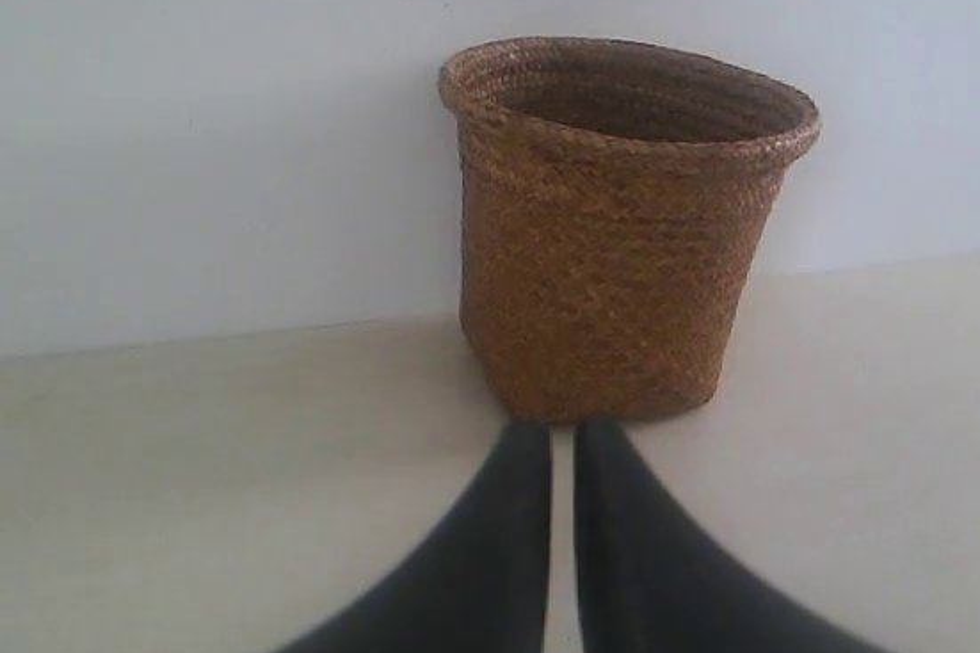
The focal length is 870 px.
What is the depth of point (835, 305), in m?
0.837
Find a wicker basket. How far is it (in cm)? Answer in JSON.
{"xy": [626, 166], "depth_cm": 48.5}
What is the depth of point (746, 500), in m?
0.567
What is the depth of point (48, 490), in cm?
53.0
